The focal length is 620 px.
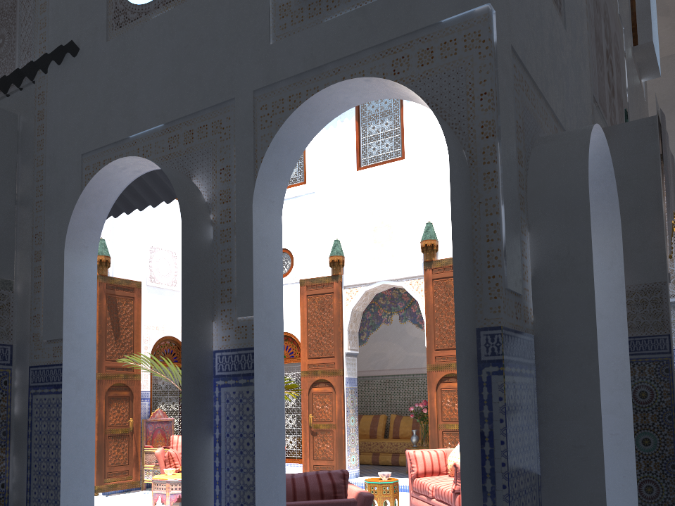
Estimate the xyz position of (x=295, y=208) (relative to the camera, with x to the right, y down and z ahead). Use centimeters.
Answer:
(-53, -55, 806)

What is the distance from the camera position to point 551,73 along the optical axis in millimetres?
2411

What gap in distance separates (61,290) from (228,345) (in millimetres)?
996

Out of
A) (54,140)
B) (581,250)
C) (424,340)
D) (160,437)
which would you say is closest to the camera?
(581,250)

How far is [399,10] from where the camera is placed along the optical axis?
1967 millimetres

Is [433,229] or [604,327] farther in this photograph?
[433,229]

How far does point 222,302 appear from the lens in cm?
216

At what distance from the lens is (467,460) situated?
147cm

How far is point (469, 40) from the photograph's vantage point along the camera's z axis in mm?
1824

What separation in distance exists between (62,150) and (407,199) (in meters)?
4.80

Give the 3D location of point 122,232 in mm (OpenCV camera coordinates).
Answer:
(-2620, -235, 7663)

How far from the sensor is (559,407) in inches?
69.5

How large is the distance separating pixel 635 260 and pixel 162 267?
6.25 m

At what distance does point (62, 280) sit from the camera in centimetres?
268

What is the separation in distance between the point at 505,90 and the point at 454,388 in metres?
4.95

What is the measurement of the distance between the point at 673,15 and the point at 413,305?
4.36 meters

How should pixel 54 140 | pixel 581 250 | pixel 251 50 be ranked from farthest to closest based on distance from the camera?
pixel 54 140 → pixel 251 50 → pixel 581 250

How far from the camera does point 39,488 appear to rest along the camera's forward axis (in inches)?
100

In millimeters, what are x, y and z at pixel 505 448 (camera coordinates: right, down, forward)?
(433, 501, 1529)

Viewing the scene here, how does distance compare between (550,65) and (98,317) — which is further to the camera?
(98,317)

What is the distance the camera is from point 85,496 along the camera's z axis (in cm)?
231

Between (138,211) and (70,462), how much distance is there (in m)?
5.98

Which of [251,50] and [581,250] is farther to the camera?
[251,50]
